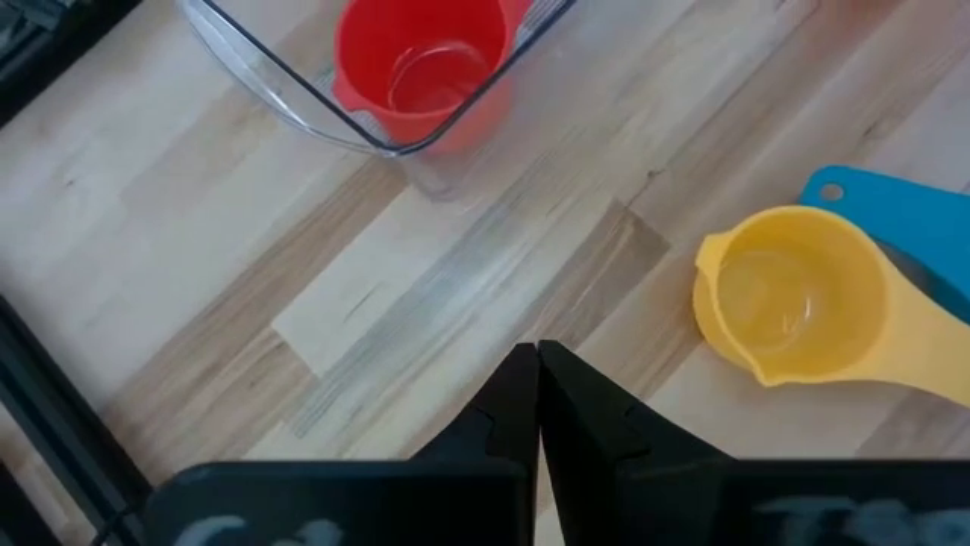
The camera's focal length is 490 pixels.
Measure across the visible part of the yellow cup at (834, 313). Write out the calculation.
Physical size ≈ 7.0 cm
Edges: (828, 380), (843, 219)
Size in the image = √((843 - 828)² + (380 - 219)²) = 162 px
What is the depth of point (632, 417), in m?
0.069
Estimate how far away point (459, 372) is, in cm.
26.2
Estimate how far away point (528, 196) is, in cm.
27.6
